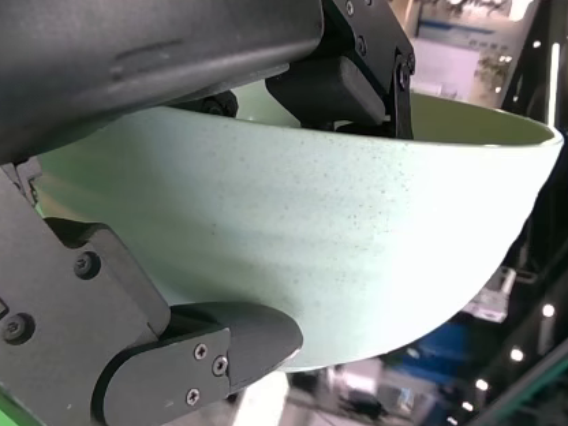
Prompt: How far does the surface at (564, 14) sit from the surface at (541, 361)?
[a] 3.99 m
[b] 8.64 m
Response: a

Prompt: I'd like the distance from the camera to the surface at (396, 373).
[a] 31.18 m
[b] 7.01 m
[c] 14.78 m
[d] 65.77 m
Response: b

Prompt: Is the surface at (438, 417) more distant from the camera than 9 m?
[a] Yes
[b] No
Response: b

Prompt: Tell me if the surface at (314, 423) is beyond 10 m from the camera.
[a] Yes
[b] No
Response: b

Prompt: Where along the depth axis is the surface at (564, 14), counting from the camera?
[a] 2.80 m
[b] 5.76 m
Response: b

Prompt: Which would the camera see as farther away: the surface at (488, 388) or the surface at (541, 361)?
[a] the surface at (488, 388)
[b] the surface at (541, 361)
Response: a

